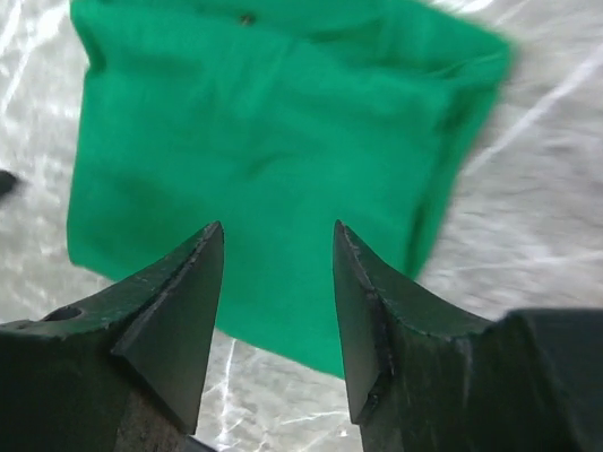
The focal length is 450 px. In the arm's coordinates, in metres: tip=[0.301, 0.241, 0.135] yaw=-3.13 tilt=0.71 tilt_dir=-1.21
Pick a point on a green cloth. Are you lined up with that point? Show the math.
Green cloth: at (274, 115)
Where the gripper would land if lowered straight down: (337, 172)
Error right in the picture ≈ -0.038 m
Error up in the picture ≈ 0.030 m
Picture right, in the arm's axes = (cos(yaw), sin(yaw)) = (cos(-3.13), sin(-3.13)) = (-1.000, -0.012)
Picture up, in the arm's axes = (-sin(yaw), cos(yaw)) = (0.012, -1.000)
Move = error right × picture right + error up × picture up = -0.038 × (-1.000, -0.012) + 0.030 × (0.012, -1.000) = (0.038, -0.030) m
New position = tip + move = (0.301, 0.241) + (0.038, -0.030) = (0.339, 0.211) m
Length of the move = √(0.038² + (-0.030)²) = 0.048 m
Lined up (within 0.02 m)? 0.048 ≥ 0.02, so no
